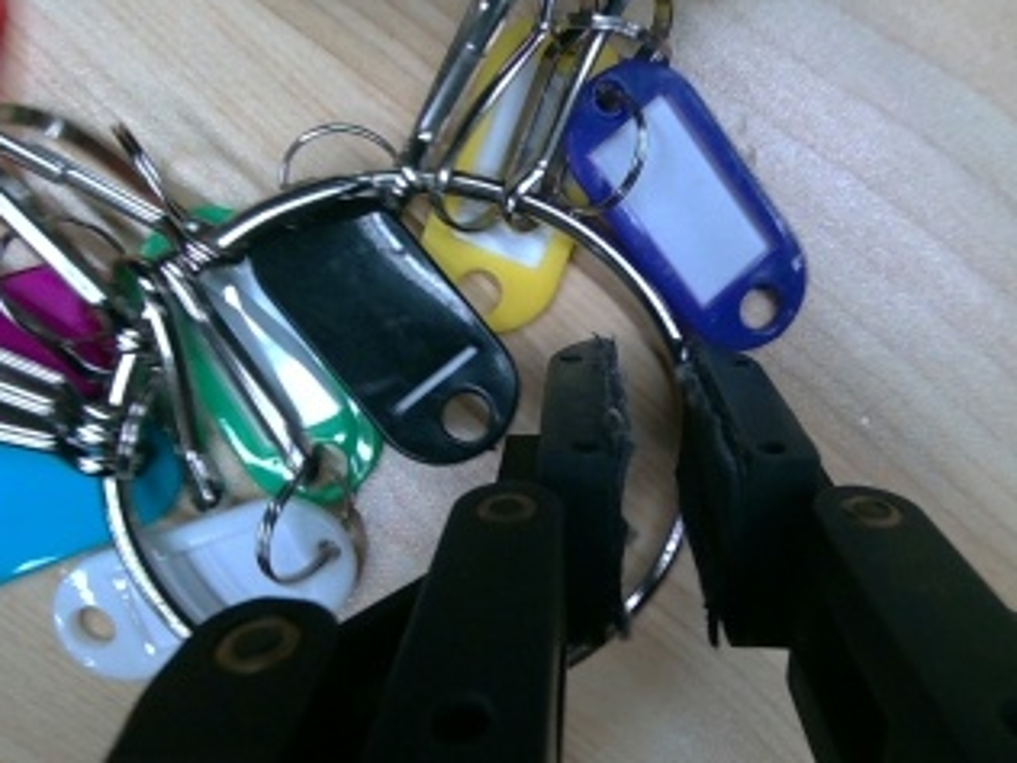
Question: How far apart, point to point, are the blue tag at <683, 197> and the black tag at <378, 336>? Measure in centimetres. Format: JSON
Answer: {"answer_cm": 4.9}

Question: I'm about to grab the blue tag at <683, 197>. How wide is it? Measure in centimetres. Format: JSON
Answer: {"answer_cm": 2.1}

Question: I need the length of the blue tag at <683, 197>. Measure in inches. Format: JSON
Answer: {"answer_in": 1.8}

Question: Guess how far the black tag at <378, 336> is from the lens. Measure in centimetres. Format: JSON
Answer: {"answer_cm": 9.8}

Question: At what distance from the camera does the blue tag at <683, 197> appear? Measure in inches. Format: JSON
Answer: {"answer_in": 4.1}

